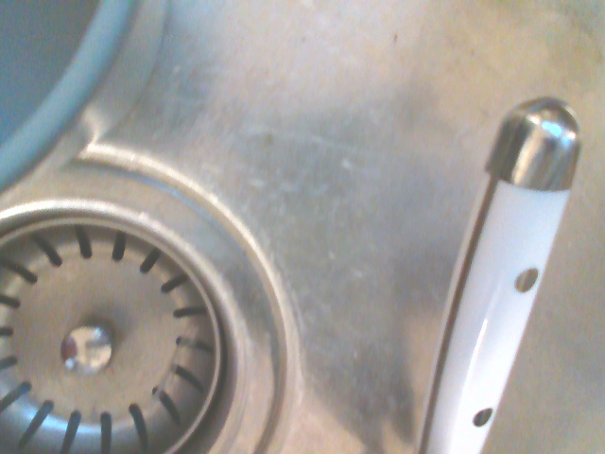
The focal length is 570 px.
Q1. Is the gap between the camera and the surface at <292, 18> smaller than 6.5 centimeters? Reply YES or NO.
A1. NO

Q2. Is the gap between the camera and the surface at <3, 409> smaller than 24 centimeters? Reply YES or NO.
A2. YES

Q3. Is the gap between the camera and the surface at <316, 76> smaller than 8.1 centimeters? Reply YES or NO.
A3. NO

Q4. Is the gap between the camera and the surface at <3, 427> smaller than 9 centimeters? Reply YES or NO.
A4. NO

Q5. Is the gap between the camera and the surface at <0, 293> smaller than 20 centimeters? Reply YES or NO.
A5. YES

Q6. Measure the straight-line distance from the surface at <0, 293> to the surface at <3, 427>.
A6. 40 millimeters

